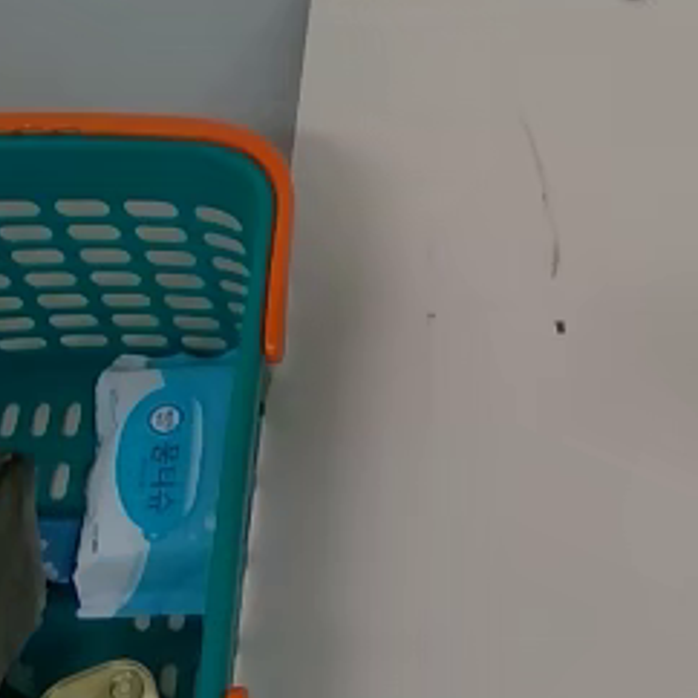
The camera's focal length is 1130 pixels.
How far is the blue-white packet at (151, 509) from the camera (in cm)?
58.5
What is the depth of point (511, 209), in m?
0.53
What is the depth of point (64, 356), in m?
0.63
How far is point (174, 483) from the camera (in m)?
0.56
